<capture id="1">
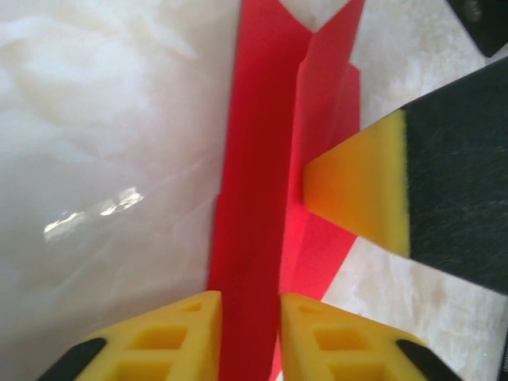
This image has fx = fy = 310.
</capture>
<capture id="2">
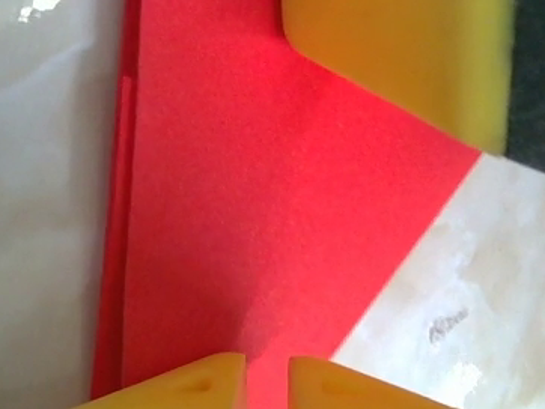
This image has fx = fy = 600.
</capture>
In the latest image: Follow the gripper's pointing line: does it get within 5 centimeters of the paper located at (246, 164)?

yes

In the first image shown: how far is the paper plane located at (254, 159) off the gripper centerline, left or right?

0.1 centimeters right, roughly.

